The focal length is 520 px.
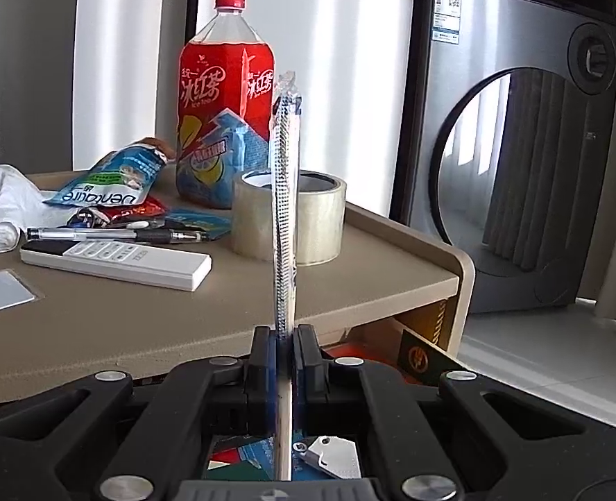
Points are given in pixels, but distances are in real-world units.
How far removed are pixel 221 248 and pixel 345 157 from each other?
763mm

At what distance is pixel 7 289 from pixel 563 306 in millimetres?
1444

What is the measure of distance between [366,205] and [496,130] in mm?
349

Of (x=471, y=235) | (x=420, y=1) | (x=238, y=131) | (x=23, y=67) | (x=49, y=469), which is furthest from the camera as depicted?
(x=23, y=67)

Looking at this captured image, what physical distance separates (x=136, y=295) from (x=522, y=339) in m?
1.148

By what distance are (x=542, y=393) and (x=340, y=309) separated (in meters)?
0.885

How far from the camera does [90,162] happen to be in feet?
3.677

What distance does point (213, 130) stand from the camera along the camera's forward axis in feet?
1.575

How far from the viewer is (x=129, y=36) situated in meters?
1.039

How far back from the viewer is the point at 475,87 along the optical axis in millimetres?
1066

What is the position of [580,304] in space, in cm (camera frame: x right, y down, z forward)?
(83.3, 17.8, 142.4)

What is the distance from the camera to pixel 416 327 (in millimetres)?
429

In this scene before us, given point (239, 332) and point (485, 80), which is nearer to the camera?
point (239, 332)

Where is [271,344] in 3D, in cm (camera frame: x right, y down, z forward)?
(-0.8, 2.1, 11.6)

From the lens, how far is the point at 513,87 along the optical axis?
1.084 meters

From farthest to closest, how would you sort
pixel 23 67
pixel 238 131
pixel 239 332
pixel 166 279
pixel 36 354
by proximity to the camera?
pixel 23 67
pixel 238 131
pixel 166 279
pixel 239 332
pixel 36 354

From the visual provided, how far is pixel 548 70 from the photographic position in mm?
1088

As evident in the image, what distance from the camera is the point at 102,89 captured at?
1069mm

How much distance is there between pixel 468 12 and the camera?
100.4 centimetres

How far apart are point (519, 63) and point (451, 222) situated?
405 mm

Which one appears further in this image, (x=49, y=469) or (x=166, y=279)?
(x=166, y=279)

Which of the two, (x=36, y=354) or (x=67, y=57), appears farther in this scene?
(x=67, y=57)

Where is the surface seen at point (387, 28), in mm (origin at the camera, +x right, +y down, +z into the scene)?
(175, -470, 1030)
